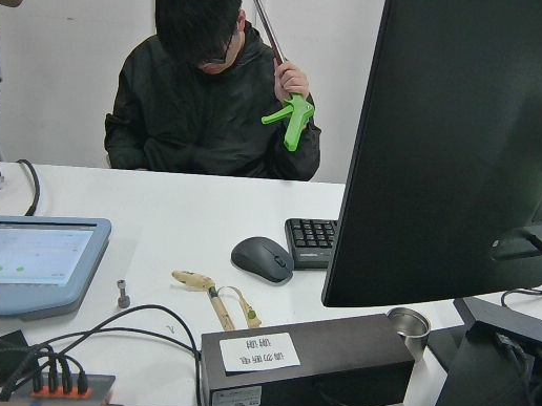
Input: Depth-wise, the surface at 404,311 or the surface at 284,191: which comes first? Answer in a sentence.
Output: For the surface at 404,311 versus the surface at 284,191, closer to the camera is the surface at 404,311.
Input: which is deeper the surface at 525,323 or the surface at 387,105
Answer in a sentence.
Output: Between the surface at 525,323 and the surface at 387,105, the more distant from the lens is the surface at 525,323.
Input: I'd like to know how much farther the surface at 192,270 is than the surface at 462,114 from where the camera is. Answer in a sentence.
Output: The additional distance from the camera to the surface at 192,270, beyond the surface at 462,114, is 0.362 meters.
